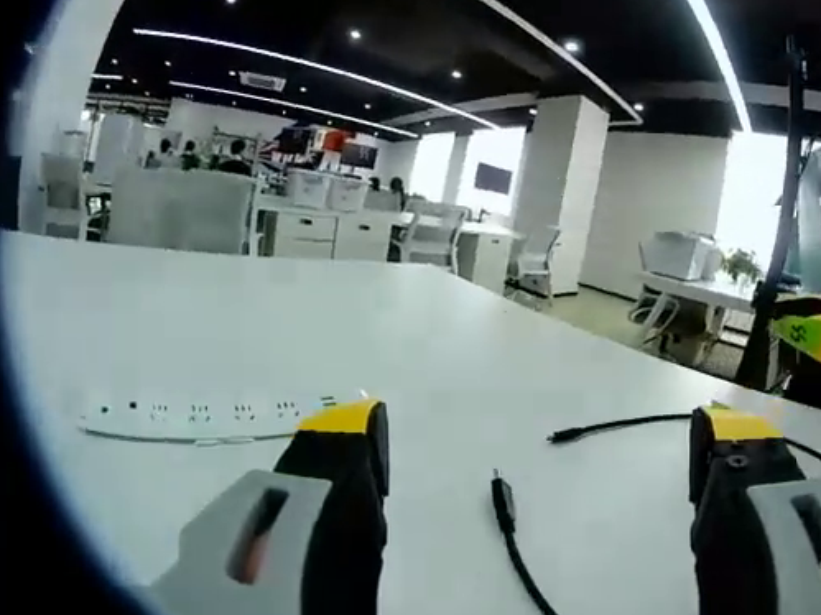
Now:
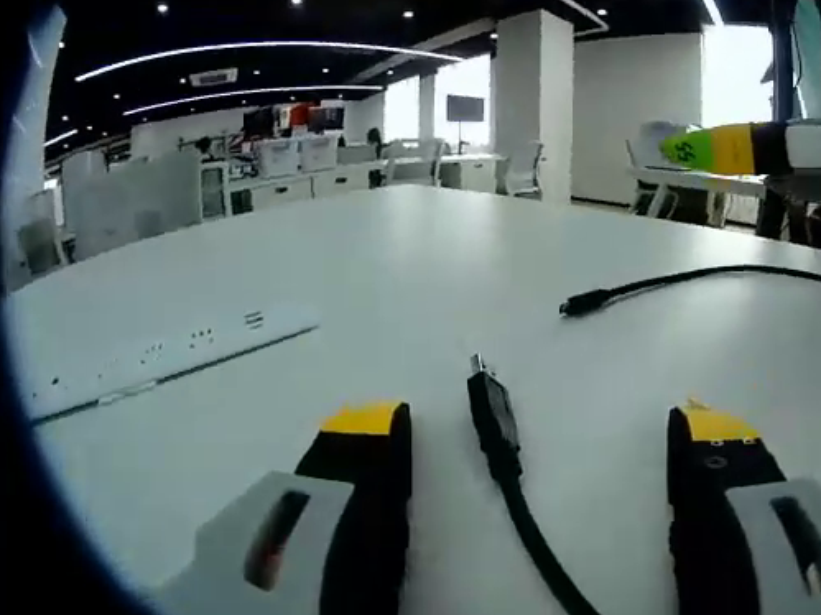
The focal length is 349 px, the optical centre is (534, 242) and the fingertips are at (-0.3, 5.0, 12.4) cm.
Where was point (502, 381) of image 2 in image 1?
[509, 483]
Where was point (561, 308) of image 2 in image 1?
[548, 438]
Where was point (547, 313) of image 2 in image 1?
[536, 435]
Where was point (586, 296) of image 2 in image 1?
[569, 429]
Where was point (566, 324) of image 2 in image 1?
[552, 447]
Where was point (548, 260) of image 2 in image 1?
[545, 383]
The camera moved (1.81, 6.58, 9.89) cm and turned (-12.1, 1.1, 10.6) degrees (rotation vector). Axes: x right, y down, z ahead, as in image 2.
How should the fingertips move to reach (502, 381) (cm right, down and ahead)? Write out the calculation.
Match in image 1: (509, 483)
Lens distortion: too large to triangulate
Estimated depth: about 14.5 cm
Right of the camera: about -1.4 cm
Down from the camera: about 6.2 cm
Offset = (right, down, depth) - fingertips = (-1.4, 6.2, 14.5) - (-0.3, 5.0, 12.4) = (-1.1, 1.2, 2.1) cm
Between the fingers? no
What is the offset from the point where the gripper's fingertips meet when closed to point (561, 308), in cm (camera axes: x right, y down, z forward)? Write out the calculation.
Match in image 1: (548, 438)
Lens distortion: too large to triangulate
Estimated depth: about 20.5 cm
Right of the camera = (x - centre x) * depth / focal length = (561 - 534) * 20.5 / 349 = 1.6 cm
Down from the camera = (y - centre y) * depth / focal length = (308 - 242) * 20.5 / 349 = 3.9 cm
Offset = (right, down, depth) - fingertips = (1.6, 3.9, 20.5) - (-0.3, 5.0, 12.4) = (1.9, -1.1, 8.1) cm
Between the fingers? no
